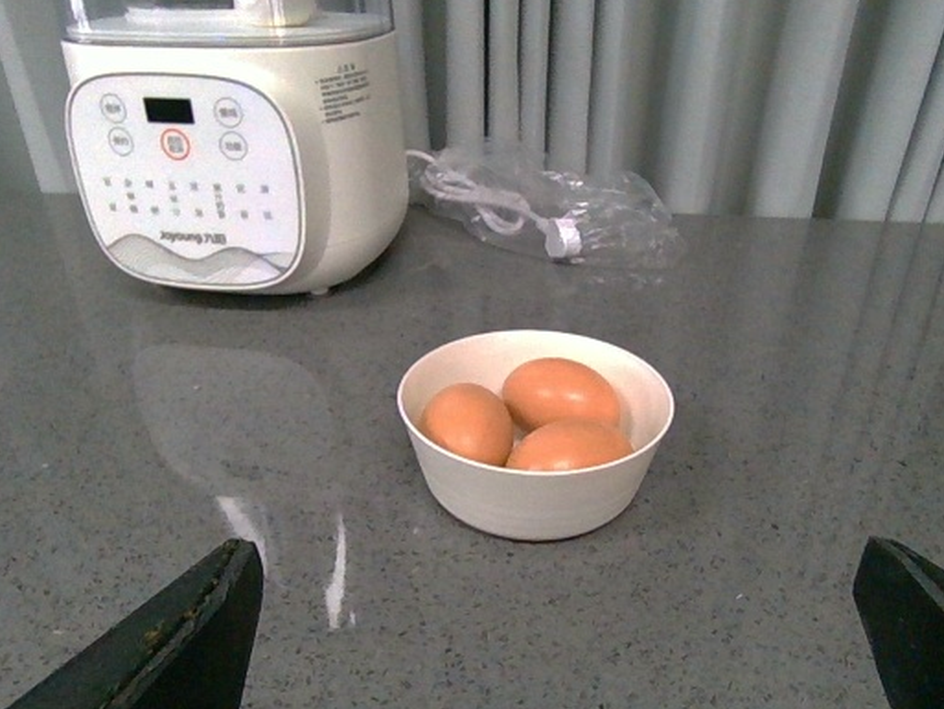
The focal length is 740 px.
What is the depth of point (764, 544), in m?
0.309
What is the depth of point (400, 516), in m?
0.323
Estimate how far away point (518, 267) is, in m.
0.585
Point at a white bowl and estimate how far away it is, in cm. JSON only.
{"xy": [538, 483], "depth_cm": 27.7}
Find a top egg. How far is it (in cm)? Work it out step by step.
Location: (562, 393)
Opposite edges: (501, 394), (617, 392)
Size in pixels = √((617 − 501)² + (394 − 392)²) = 116 px
True size ≈ 5.5 cm
Depth = focal length × true size ÷ size in pixels = 740 × 5.5 ÷ 116 = 35.1 cm
